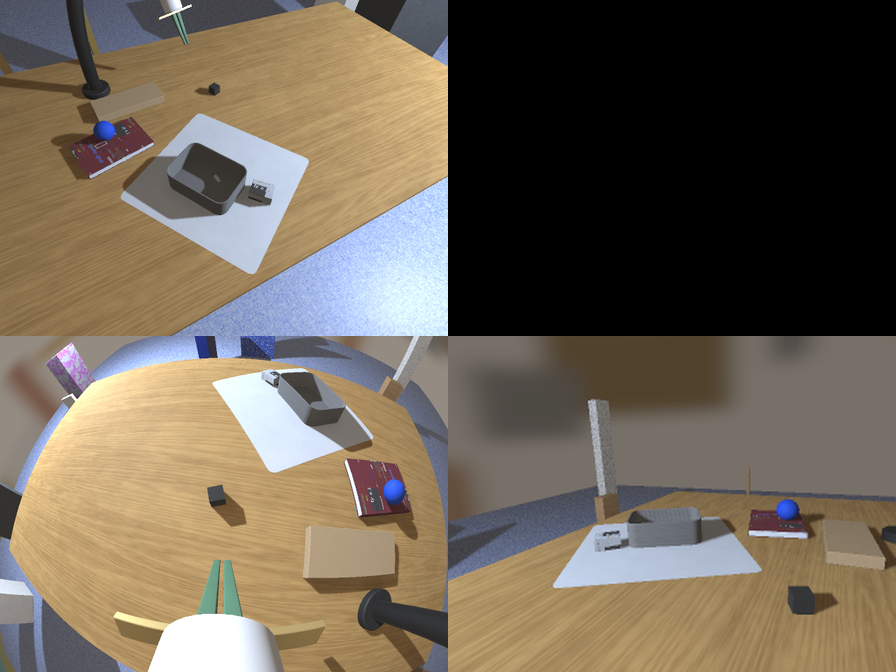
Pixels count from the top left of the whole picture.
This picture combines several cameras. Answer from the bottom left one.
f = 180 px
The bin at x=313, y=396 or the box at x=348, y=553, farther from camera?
The more distant is the bin.
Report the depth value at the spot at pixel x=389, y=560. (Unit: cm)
It's about 23.3 cm away.
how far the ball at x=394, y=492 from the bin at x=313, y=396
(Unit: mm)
365 mm
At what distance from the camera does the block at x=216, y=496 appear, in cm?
Its depth is about 30.9 cm.
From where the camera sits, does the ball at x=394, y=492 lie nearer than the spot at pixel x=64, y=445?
Yes.
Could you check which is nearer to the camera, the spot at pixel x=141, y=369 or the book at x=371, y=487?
It looks like the book at x=371, y=487 is nearer.
